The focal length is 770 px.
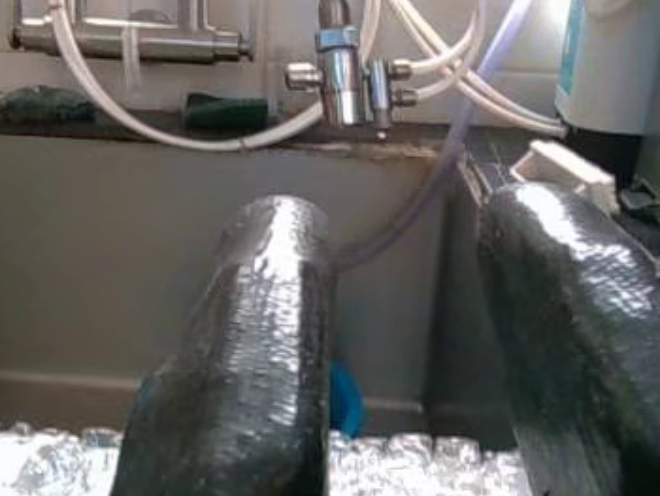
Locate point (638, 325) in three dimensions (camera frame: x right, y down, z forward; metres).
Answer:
(0.026, 0.006, 0.065)

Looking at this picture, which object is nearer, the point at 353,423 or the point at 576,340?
the point at 576,340

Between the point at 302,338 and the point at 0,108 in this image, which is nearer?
the point at 302,338

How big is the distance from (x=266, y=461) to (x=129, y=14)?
589 mm

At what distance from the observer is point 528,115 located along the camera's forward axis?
0.516 m

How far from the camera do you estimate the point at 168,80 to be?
58.1 centimetres

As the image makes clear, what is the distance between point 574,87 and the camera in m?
0.468

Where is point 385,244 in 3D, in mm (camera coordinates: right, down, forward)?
(40, -4, 568)

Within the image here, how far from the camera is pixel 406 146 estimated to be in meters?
0.551

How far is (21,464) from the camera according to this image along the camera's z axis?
15.6cm

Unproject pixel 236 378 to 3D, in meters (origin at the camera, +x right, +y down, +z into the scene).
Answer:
(-0.008, 0.011, 0.062)

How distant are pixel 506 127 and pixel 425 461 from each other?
44.3cm

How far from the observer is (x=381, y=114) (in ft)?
1.310

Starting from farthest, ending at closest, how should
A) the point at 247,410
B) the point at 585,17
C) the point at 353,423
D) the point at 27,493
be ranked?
1. the point at 353,423
2. the point at 585,17
3. the point at 27,493
4. the point at 247,410

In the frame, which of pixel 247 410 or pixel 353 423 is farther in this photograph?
pixel 353 423

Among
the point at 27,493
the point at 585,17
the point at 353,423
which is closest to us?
the point at 27,493

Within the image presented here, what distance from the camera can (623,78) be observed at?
0.444m

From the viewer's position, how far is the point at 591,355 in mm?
65

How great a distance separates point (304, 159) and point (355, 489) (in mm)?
415

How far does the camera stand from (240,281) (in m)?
0.073

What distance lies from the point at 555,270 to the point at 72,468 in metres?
0.119

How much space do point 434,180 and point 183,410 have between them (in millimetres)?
493
